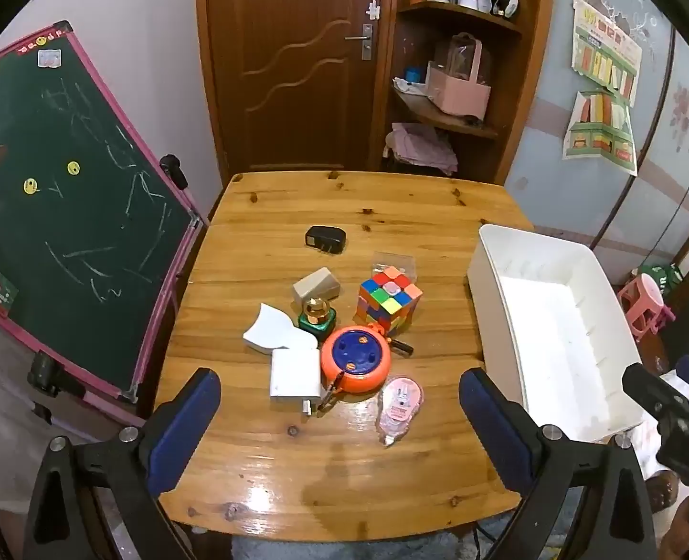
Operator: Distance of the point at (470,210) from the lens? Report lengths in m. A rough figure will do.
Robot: 0.57 m.
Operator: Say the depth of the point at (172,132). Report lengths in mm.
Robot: 950 mm.
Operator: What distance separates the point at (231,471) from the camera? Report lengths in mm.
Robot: 247 mm.
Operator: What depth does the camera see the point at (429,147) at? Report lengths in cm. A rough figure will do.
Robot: 117 cm.
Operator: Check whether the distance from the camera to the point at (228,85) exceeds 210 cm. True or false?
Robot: False.
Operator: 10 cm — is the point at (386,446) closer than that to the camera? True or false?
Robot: False.
